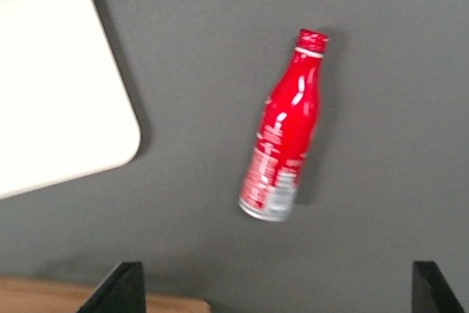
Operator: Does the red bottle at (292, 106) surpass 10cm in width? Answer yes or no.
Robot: no
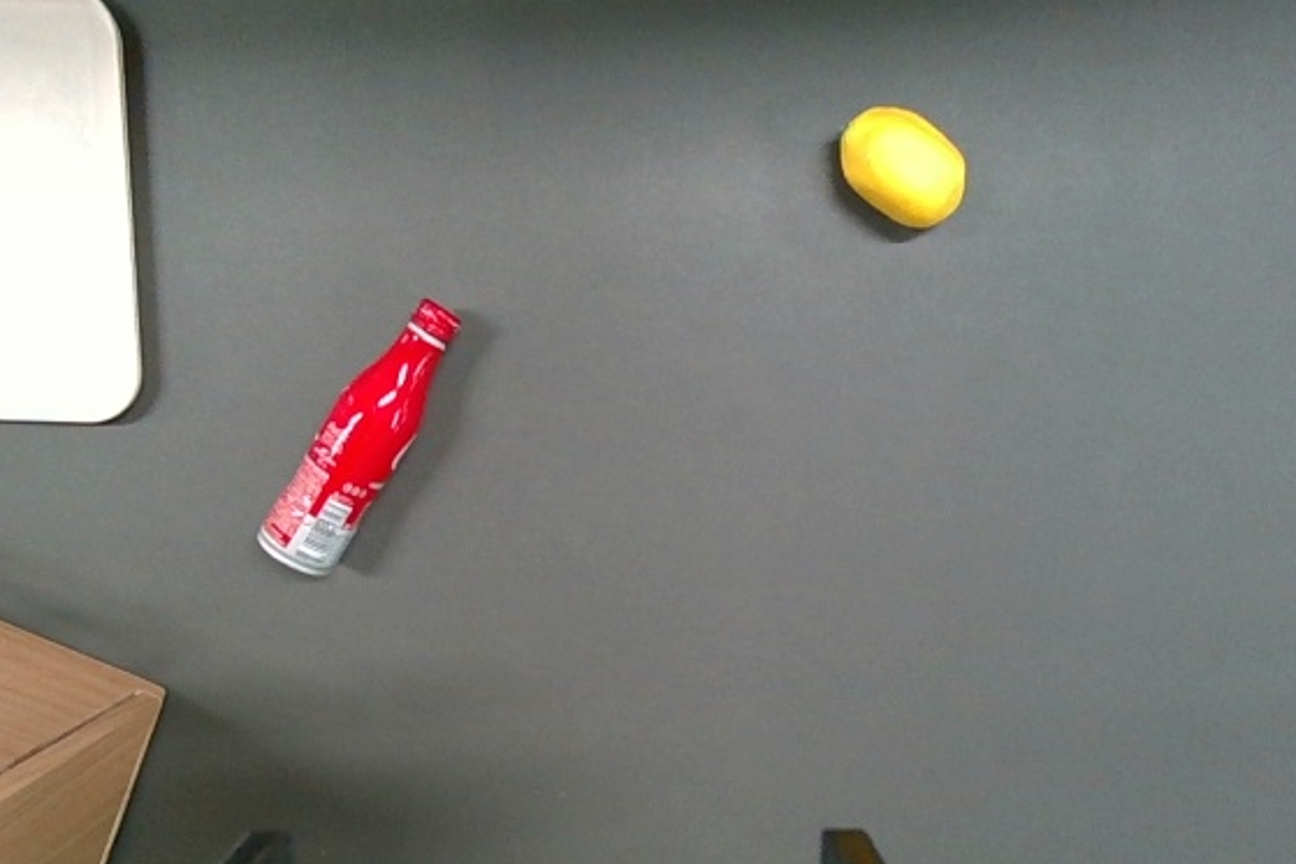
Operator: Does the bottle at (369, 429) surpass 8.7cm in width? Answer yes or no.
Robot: no
